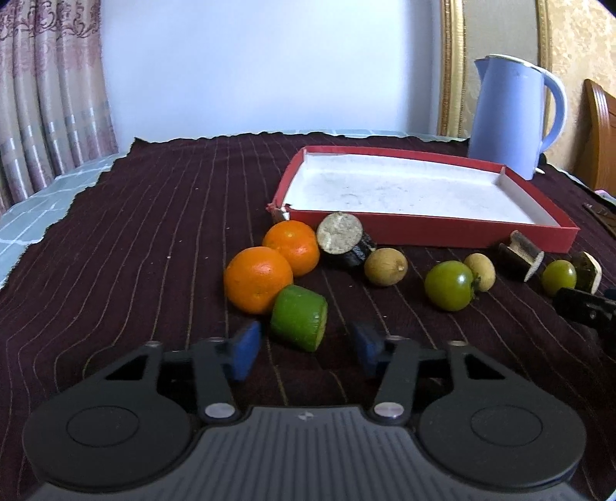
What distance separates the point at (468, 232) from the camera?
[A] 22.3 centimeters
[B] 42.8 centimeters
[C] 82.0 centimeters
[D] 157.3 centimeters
[A]
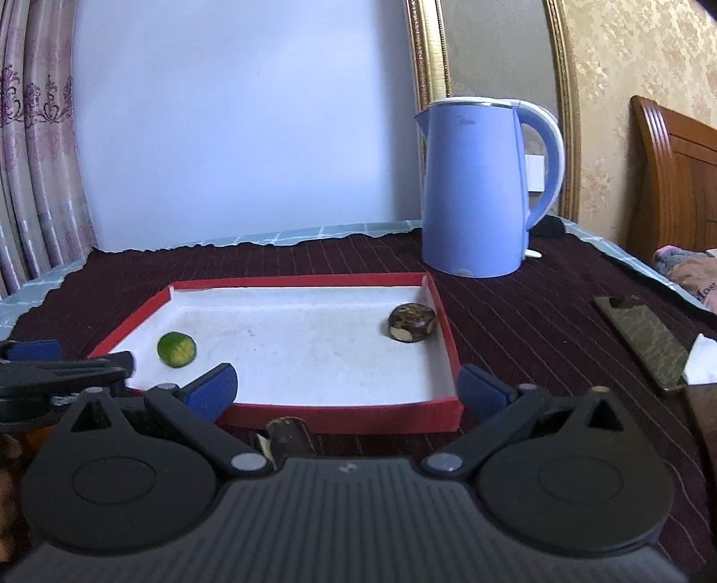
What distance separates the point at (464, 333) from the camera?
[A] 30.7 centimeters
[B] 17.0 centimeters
[A]
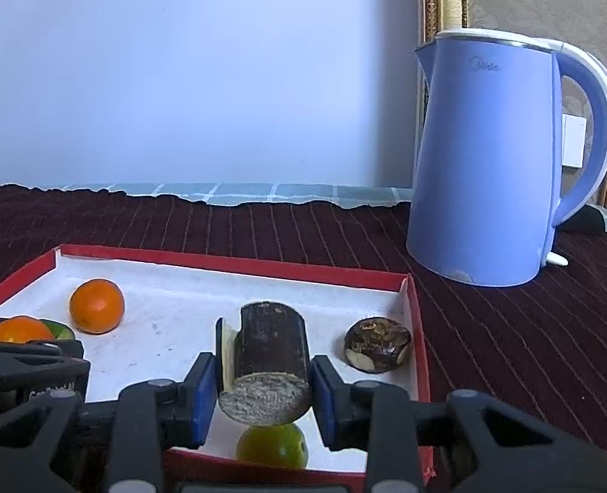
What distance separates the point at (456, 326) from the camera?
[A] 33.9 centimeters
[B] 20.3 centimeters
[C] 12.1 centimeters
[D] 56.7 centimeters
[A]
